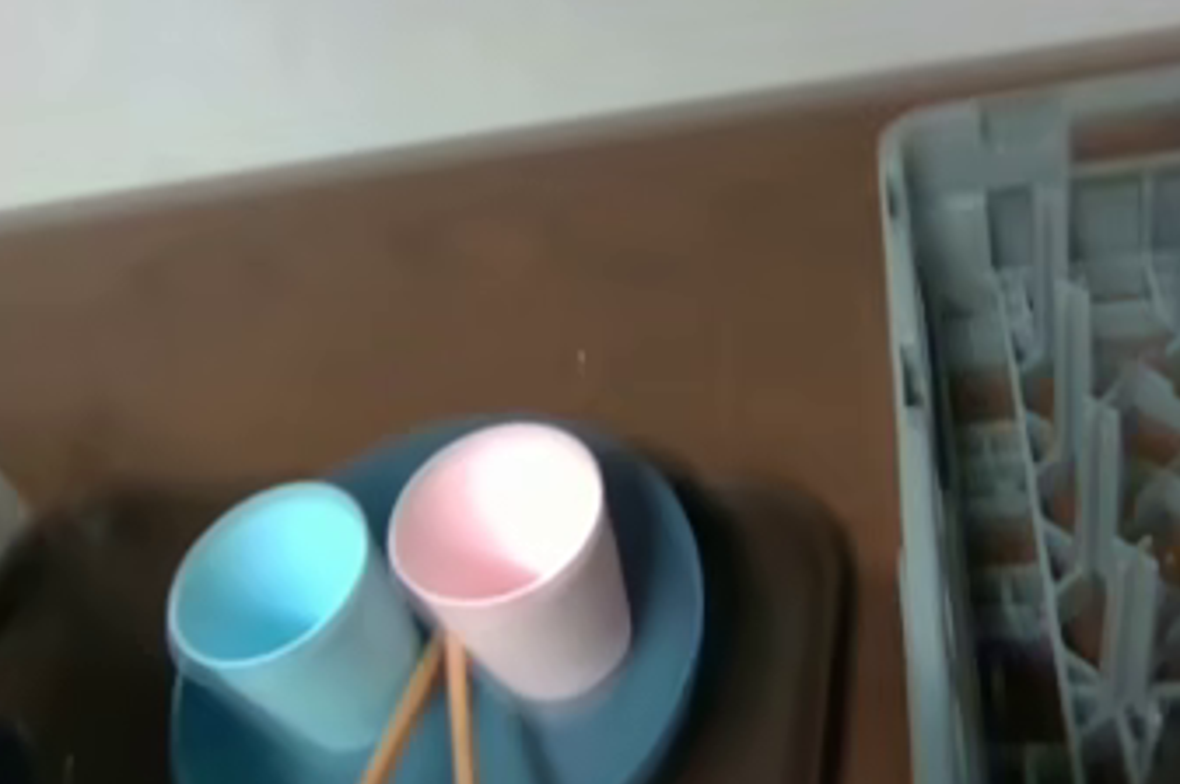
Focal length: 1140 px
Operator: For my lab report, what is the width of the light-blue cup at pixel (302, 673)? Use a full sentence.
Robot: A grasp on the light-blue cup at pixel (302, 673) requires a jaw opening of about 9 cm.
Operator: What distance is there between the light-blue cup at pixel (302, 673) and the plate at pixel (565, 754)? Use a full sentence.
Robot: The real-world distance between the light-blue cup at pixel (302, 673) and the plate at pixel (565, 754) is approximately 10 cm.
